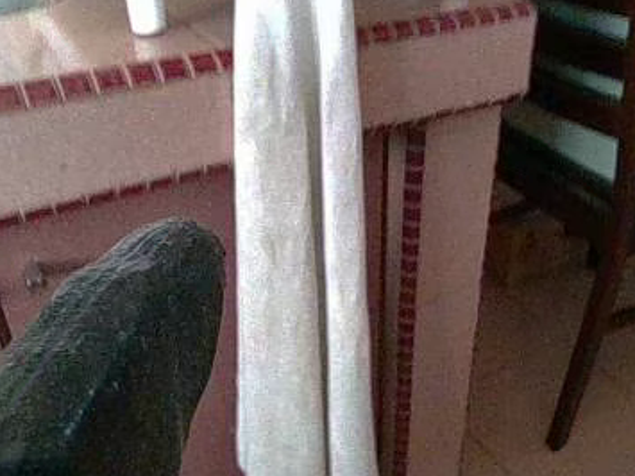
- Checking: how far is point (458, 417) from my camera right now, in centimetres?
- Roughly 90.8 cm from the viewpoint.
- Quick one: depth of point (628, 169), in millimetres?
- Maybe 815 mm.
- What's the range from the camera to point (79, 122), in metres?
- The camera is 0.452 m from point (79, 122).
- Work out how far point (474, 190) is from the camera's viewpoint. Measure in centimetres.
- Around 70.7 cm.
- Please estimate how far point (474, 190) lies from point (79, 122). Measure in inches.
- I get 15.5 in.
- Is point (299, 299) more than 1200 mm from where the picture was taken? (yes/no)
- No.
